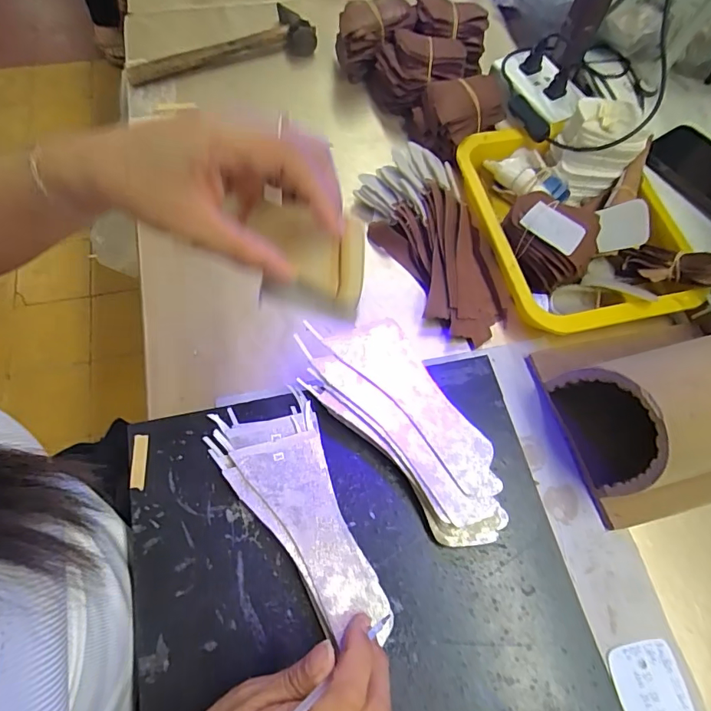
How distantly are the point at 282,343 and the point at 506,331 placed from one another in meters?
0.23

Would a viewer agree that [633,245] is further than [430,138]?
No

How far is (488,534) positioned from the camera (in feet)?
1.12

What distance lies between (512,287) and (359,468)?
0.776ft

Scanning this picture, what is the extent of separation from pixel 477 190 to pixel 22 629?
0.50 meters

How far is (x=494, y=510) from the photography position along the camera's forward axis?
340 millimetres

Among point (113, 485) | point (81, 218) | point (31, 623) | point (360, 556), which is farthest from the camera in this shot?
point (113, 485)

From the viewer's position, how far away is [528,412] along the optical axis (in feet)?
1.45

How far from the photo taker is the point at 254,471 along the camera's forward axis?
0.35 meters

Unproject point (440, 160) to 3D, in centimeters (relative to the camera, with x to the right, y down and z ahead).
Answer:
(9.6, -22.0, 53.7)

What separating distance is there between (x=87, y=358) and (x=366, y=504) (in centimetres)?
111.5

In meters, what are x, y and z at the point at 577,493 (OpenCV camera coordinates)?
(0.192, 0.119, 0.408)

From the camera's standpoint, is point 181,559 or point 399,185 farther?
point 399,185

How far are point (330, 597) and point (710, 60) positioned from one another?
735 mm

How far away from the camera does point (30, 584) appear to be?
20.2 centimetres

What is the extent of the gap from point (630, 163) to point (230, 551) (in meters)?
0.54

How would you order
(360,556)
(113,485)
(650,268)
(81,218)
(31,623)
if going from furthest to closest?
(650,268) > (113,485) > (360,556) > (81,218) > (31,623)

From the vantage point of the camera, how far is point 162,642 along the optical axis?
0.31 metres

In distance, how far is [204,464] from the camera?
36.0cm

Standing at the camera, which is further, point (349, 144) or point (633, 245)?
point (349, 144)

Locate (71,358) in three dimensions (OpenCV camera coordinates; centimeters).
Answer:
(-73.1, 0.8, 121.1)

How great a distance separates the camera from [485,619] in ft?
1.07

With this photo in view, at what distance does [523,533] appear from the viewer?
353mm
